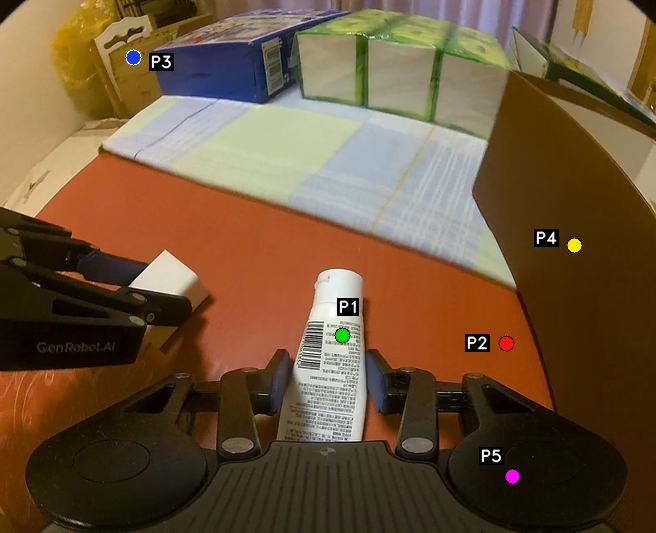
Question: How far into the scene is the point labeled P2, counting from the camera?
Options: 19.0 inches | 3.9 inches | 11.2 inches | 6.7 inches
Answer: 6.7 inches

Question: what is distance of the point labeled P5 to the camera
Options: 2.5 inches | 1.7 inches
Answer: 1.7 inches

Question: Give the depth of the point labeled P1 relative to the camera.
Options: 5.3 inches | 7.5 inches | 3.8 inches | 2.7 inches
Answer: 5.3 inches

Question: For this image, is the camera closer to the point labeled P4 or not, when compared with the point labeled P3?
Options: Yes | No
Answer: Yes

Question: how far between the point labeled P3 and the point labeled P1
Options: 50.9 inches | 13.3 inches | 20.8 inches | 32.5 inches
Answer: 50.9 inches

